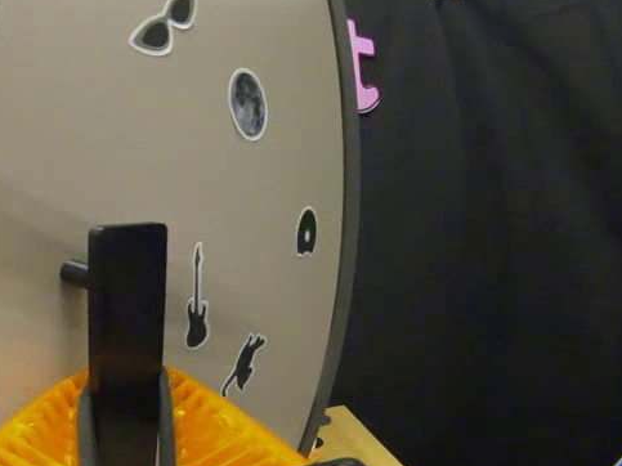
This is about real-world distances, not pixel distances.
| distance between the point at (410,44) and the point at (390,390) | 98cm |
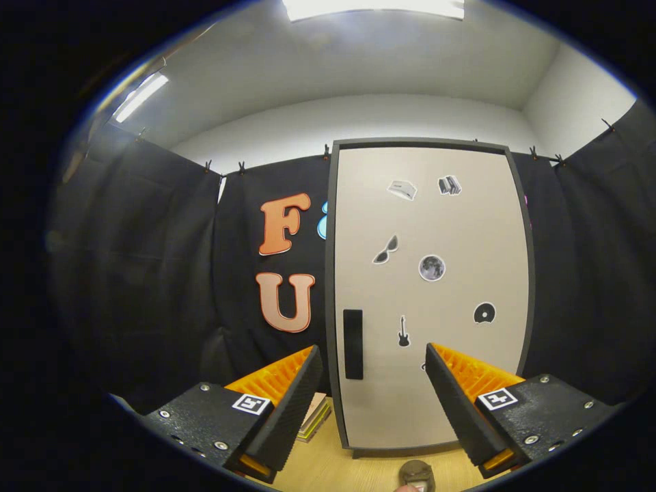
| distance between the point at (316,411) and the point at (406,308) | 51cm |
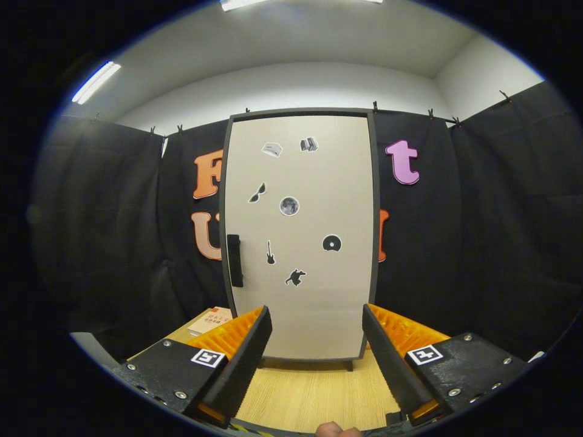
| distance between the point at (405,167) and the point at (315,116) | 71cm |
